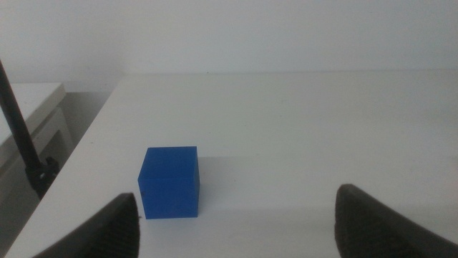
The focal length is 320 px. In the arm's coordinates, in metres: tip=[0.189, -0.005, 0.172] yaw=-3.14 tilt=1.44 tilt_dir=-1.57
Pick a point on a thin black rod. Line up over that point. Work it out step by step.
Thin black rod: pixel (21, 136)
Spot straight below the gripper: below the picture
Gap right in the picture: about -0.290 m
Gap up in the picture: about 0.301 m
Picture right, in the arm's axes = (cos(yaw), sin(yaw)) = (cos(-3.14), sin(-3.14)) = (-1.000, -0.002)
Picture up, in the arm's axes = (-sin(yaw), cos(yaw)) = (0.002, -1.000)
Move = gap right * picture right + gap up * picture up = -0.290 * (-1.000, -0.002) + 0.301 * (0.002, -1.000) = (0.291, -0.300) m
Target = tip + move = (0.189, -0.005) + (0.291, -0.300) = (0.480, -0.305) m
Distance to move = sqrt(0.291^2 + (-0.300)^2) = 0.418 m
Lined up before moving (within 0.02 m)? 0.418 >= 0.02, so no
